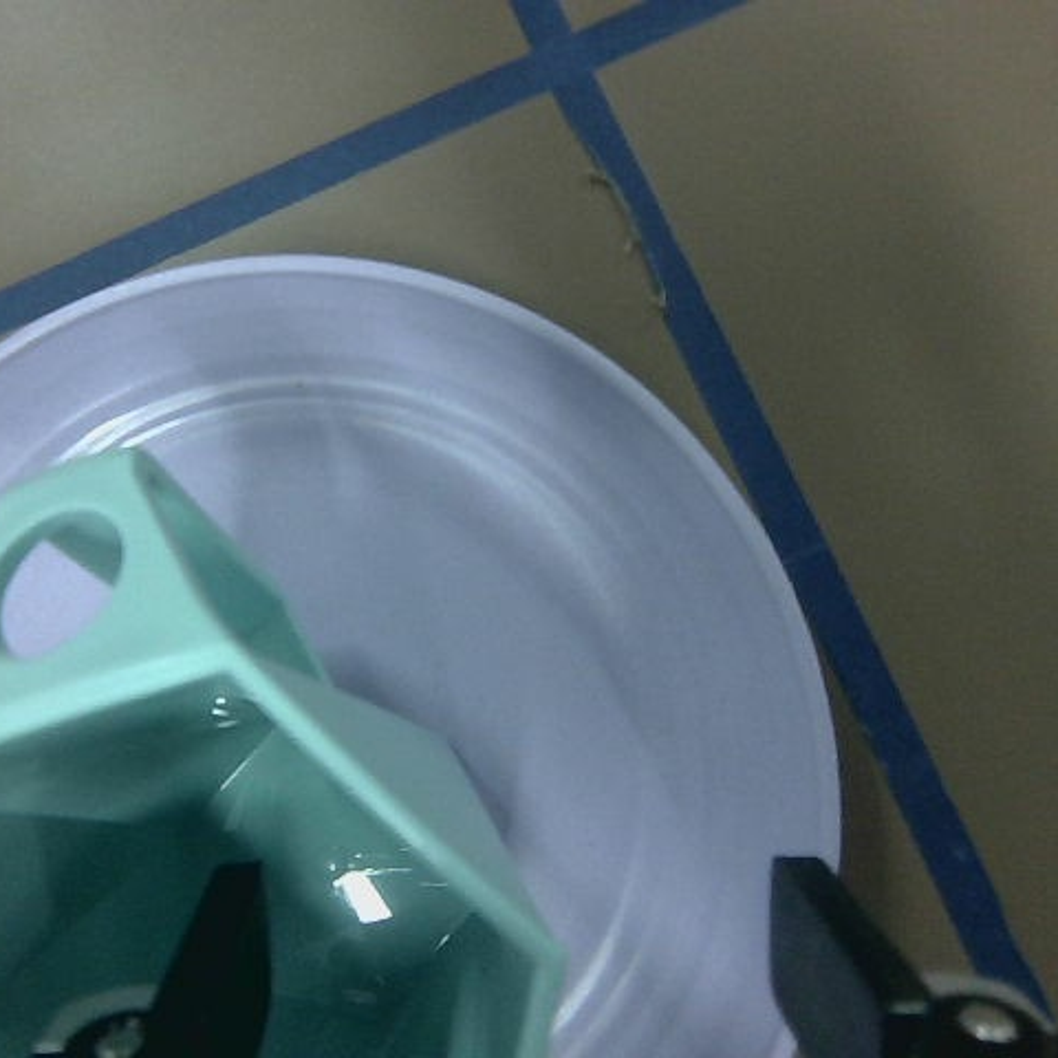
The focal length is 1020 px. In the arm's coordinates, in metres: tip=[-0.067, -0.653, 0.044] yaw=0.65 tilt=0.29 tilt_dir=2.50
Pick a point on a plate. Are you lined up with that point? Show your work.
Plate: at (505, 549)
Going straight down, the gripper lands at: (515, 899)
Offset right in the image ≈ -0.001 m
Offset up in the image ≈ 0.060 m
Image right, in the arm's axes = (cos(yaw), sin(yaw)) = (cos(0.65), sin(0.65)) = (0.796, 0.605)
Image up, in the arm's axes = (-sin(yaw), cos(yaw)) = (-0.605, 0.796)
Move = offset right · image right + offset up · image up = -0.001 · (0.796, 0.605) + 0.060 · (-0.605, 0.796) = (-0.037, 0.047) m
Goal = tip + move = (-0.067, -0.653) + (-0.037, 0.047) = (-0.104, -0.606) m
Distance to move = √((-0.037)² + 0.047²) = 0.060 m
Lined up (within 0.02 m)? 0.060 ≥ 0.02, so no
